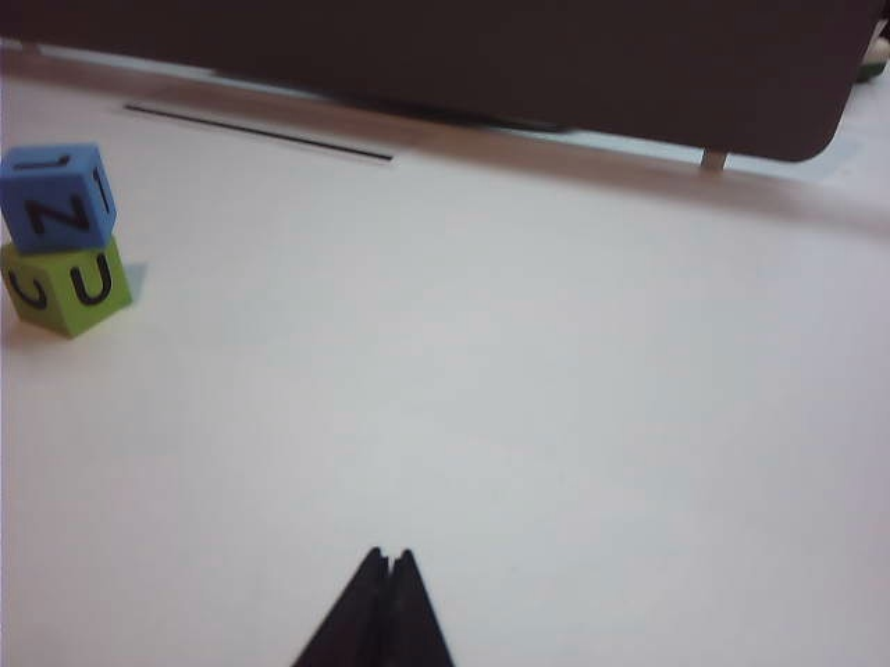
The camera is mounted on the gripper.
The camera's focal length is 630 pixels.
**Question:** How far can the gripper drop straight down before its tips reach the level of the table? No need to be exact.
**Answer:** 17 centimetres

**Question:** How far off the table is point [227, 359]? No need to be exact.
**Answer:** 0 centimetres

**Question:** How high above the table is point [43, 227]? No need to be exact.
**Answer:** 7 centimetres

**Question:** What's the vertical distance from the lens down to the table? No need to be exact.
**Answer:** 25 centimetres

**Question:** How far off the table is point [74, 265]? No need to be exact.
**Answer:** 4 centimetres

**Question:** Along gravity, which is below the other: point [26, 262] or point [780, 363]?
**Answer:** point [780, 363]

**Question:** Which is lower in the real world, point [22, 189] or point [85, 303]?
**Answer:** point [85, 303]

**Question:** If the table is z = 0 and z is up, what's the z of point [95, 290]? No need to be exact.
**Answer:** 2 centimetres

